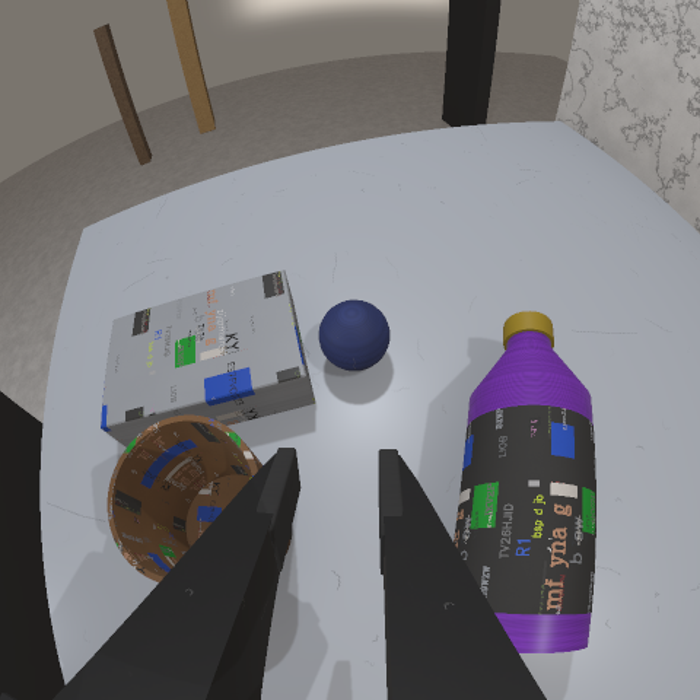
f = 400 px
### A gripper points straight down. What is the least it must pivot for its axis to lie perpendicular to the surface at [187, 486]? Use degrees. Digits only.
85

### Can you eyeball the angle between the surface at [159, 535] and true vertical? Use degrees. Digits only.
3

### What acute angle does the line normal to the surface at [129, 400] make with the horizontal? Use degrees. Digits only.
90

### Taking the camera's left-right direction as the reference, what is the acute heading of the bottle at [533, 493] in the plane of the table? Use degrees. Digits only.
77

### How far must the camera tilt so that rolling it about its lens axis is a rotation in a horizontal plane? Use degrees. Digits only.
35

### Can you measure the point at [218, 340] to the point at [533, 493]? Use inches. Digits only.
7

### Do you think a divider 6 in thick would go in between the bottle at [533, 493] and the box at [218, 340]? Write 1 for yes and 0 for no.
0

